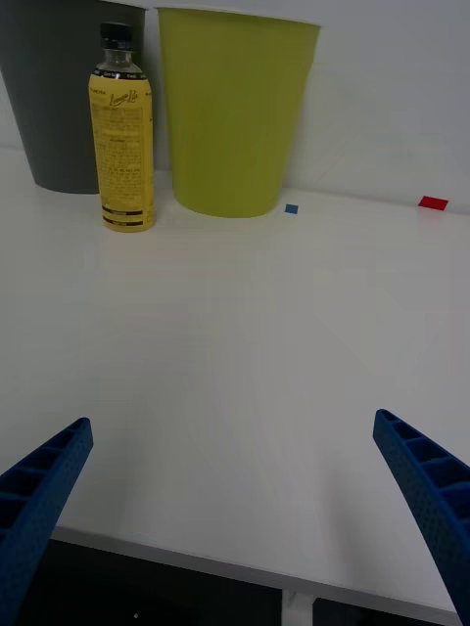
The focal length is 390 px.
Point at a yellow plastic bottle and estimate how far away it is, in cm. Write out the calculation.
Location: (121, 143)
Edges: (92, 130), (152, 124)
Size in pixels = √((152 - 92)² + (130 - 124)²) = 60 px
Real size ≈ 6.5 cm
Distance = focal length · real size / size in pixels = 390 · 6.5 / 60 = 42.2 cm
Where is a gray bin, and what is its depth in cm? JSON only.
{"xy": [59, 99], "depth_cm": 47.3}
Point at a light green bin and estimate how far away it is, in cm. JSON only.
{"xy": [232, 107], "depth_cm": 44.3}
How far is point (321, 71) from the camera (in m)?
0.570
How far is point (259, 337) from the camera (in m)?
0.325
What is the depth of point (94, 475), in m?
0.212
